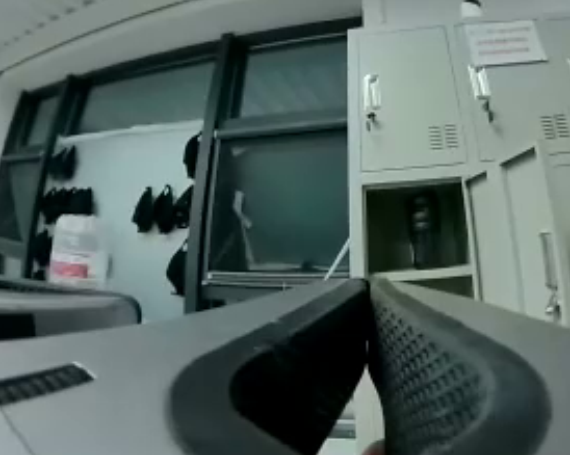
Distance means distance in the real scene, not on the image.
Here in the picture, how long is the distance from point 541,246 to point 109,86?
11.197 ft

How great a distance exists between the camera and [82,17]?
7.456 feet

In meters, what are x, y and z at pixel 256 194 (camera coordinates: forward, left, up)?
(2.001, 0.176, 0.200)

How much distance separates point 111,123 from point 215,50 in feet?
3.830

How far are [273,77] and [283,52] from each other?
8.34 inches

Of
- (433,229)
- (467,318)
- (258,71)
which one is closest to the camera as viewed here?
(467,318)

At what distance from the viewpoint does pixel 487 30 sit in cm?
65.9

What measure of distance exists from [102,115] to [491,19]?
10.179ft

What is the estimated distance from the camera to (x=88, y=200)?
245.6 cm

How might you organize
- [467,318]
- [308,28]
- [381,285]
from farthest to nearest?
[308,28] > [381,285] > [467,318]

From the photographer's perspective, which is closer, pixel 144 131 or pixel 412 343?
pixel 412 343

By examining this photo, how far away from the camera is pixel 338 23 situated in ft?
5.799

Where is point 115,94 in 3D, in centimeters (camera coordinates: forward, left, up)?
(268.7, 161.5, 110.0)

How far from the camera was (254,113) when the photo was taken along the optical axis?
212.7 cm

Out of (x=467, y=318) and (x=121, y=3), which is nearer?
(x=467, y=318)

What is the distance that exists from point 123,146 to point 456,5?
254.6cm

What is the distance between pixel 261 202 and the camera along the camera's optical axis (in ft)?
6.547

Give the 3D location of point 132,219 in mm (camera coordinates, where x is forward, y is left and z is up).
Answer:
(2176, 1029, 17)

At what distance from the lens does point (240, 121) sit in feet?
6.133

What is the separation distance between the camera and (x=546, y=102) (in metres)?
0.591

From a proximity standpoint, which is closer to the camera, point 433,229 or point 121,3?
point 433,229

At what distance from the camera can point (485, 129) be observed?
0.657 m

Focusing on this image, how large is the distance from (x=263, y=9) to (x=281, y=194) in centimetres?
122.0
